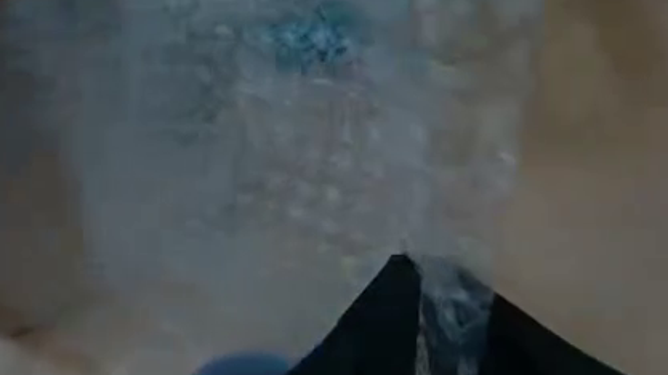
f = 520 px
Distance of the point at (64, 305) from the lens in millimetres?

460

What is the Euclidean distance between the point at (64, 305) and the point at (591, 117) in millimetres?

448

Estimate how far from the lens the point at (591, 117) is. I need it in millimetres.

338

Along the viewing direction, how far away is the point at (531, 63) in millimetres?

396

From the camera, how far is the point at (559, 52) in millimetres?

389

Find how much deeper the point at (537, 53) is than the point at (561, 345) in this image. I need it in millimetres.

334

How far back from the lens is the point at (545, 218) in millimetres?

308

